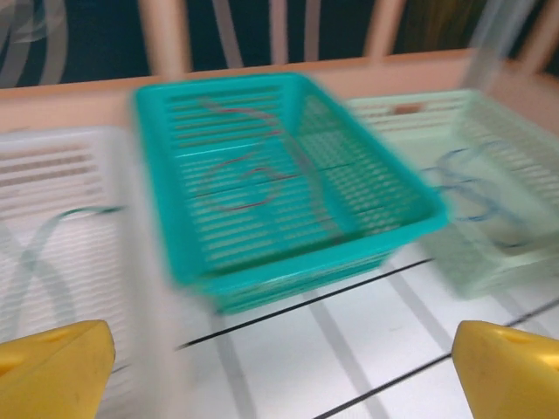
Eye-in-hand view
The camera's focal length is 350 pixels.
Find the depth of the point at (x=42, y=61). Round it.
41 cm

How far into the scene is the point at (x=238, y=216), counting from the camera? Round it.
44 cm

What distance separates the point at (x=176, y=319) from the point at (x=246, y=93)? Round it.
32 cm

